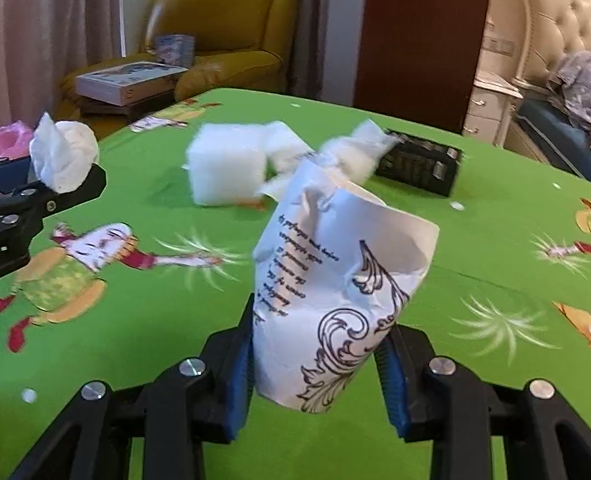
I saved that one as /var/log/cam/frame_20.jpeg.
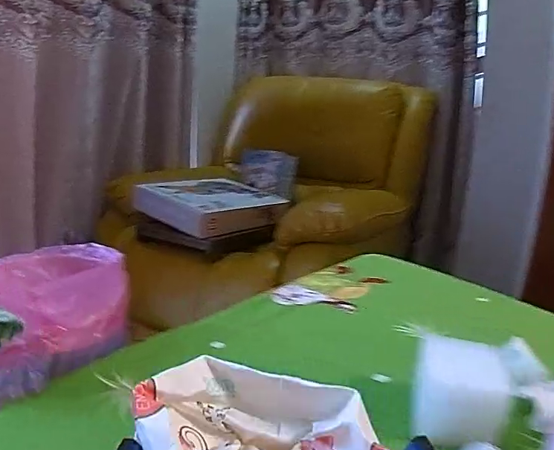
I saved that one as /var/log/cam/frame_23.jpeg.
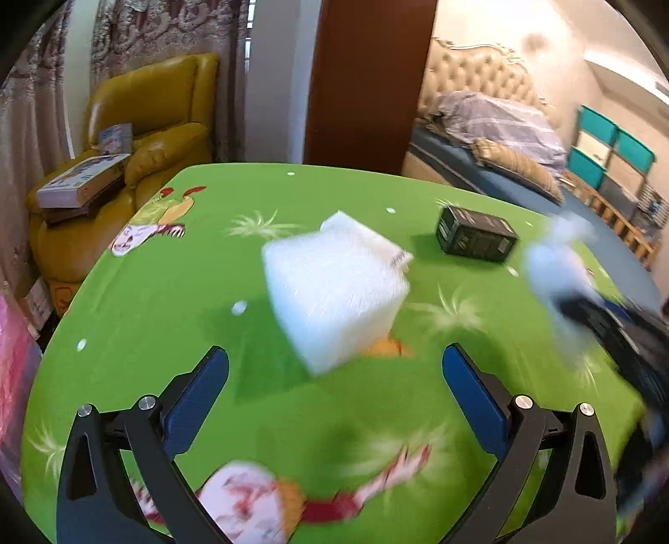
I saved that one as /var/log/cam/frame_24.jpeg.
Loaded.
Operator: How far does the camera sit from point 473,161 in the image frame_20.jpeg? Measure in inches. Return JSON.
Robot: {"answer_in": 14.7}
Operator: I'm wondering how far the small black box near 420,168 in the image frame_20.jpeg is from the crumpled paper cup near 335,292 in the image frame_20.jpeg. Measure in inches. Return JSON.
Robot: {"answer_in": 9.9}
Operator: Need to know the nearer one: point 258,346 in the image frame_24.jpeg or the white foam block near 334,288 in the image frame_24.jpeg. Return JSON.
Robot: {"answer": "white foam block near 334,288 in the image frame_24.jpeg"}
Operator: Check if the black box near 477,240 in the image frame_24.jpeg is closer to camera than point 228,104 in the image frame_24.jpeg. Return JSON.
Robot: {"answer": true}
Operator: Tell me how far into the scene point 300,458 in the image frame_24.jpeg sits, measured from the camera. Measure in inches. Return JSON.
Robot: {"answer_in": 4.3}
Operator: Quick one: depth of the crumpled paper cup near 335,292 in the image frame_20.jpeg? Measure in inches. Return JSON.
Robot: {"answer_in": 3.6}
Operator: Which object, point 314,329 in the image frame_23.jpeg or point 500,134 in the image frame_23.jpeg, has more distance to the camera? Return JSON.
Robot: {"answer": "point 500,134 in the image frame_23.jpeg"}
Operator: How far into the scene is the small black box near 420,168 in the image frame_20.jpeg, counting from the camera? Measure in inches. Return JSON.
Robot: {"answer_in": 11.9}
